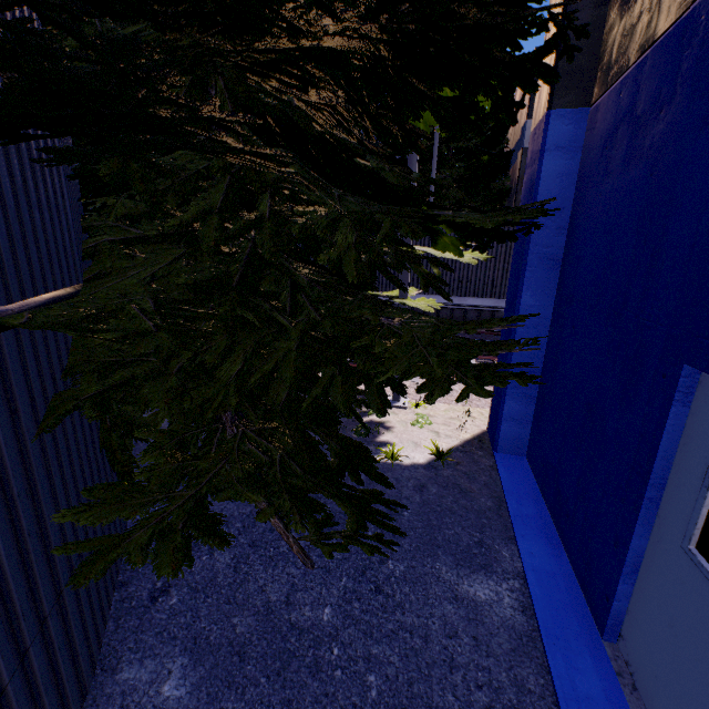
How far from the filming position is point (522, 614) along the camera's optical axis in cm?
331

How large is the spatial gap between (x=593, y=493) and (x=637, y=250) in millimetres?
2296

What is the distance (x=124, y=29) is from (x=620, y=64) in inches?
191

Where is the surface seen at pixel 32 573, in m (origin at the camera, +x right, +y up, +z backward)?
(-1.88, -1.28, -2.07)

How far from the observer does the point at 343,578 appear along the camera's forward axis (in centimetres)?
362

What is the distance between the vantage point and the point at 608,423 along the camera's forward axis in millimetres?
3297

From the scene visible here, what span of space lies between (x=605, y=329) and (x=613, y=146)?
77.8 inches

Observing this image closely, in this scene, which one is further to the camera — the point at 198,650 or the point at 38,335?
the point at 198,650

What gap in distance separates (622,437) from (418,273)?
2829mm

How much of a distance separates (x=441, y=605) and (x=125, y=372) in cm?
348

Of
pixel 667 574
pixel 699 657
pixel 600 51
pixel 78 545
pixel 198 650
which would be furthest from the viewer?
pixel 600 51

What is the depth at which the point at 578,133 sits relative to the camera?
461 cm

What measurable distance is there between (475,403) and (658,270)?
5.50 metres

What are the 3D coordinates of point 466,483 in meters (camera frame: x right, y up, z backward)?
(1.65, -1.90, -5.21)

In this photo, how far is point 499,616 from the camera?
3.29 meters

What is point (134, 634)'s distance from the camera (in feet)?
9.96

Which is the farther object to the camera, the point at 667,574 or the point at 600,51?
the point at 600,51

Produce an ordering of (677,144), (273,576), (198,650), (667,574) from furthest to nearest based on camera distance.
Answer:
(273,576) → (198,650) → (677,144) → (667,574)

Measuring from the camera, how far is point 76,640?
2.50m

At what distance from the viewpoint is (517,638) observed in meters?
3.10

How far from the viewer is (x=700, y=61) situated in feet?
8.23

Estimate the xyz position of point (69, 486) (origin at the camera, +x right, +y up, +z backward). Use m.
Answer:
(-2.06, -0.96, -2.56)
